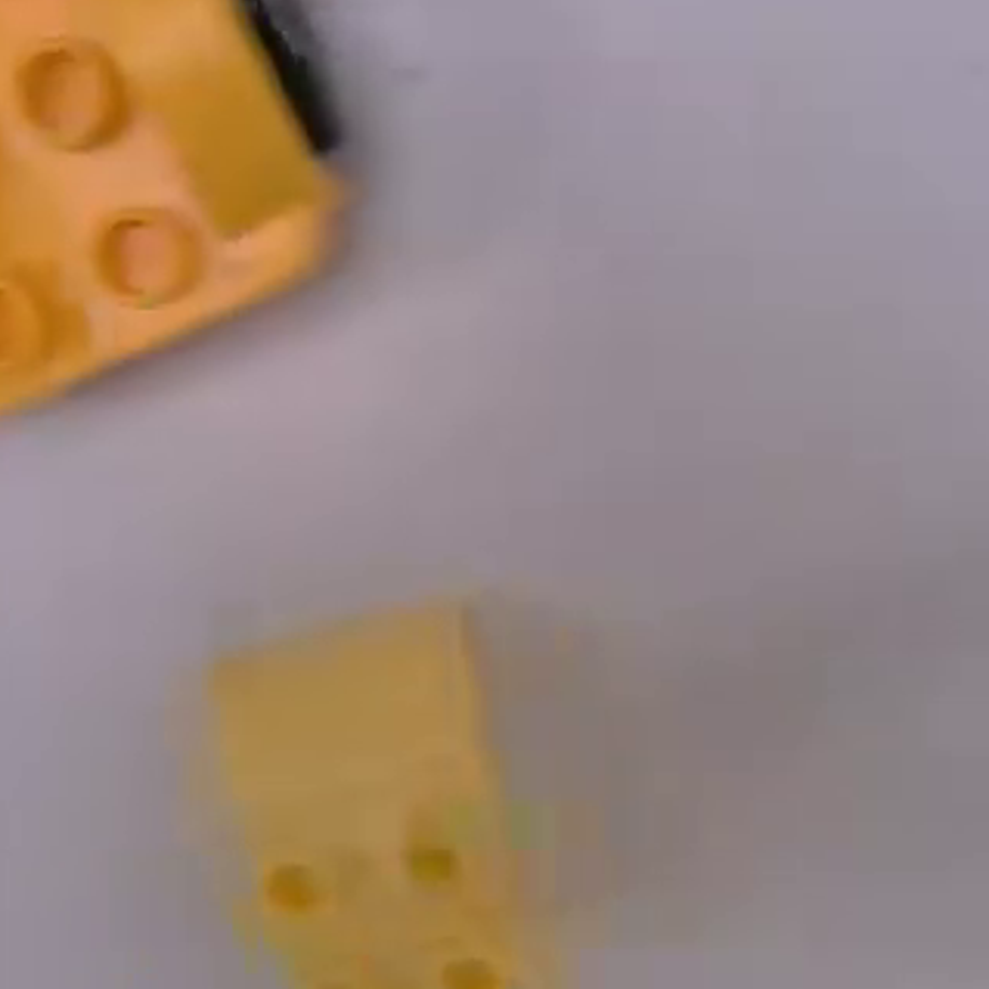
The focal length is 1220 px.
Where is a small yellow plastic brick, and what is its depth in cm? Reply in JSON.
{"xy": [358, 820], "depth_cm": 13.8}
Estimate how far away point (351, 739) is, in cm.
13.8
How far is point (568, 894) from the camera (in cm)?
16.3
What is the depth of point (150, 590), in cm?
15.1
